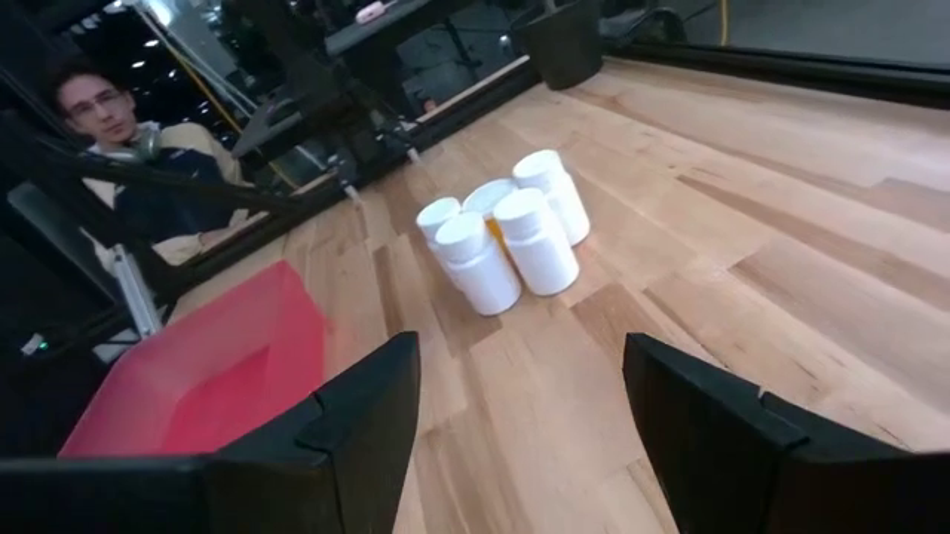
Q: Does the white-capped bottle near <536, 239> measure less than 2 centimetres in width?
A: No
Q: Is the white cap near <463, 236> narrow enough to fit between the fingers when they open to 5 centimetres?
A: Yes
